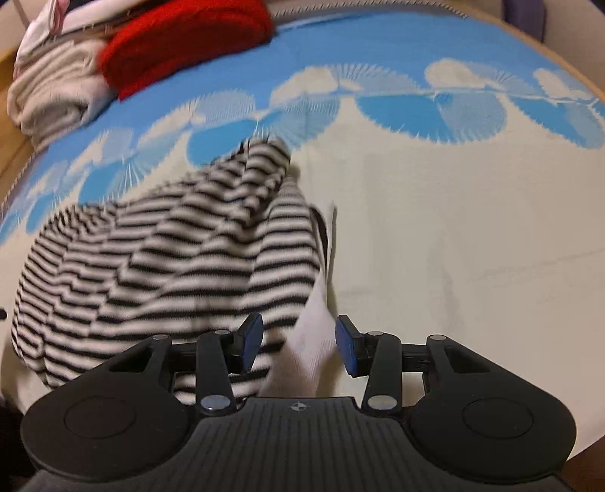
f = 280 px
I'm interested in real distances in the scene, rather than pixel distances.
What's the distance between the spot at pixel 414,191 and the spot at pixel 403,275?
Looks like 0.106 metres.
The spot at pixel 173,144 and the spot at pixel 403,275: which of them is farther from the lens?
My answer is the spot at pixel 173,144.
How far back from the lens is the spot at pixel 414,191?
Roughly 0.290 metres from the viewpoint.
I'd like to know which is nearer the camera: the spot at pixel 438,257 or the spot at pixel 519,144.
The spot at pixel 438,257, I think.
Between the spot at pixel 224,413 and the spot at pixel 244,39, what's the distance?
Estimated: 0.926 metres.
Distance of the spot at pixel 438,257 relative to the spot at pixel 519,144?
My estimate is 0.255 metres.
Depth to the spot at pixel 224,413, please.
About 0.054 metres from the camera.
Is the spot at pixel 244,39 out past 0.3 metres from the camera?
yes
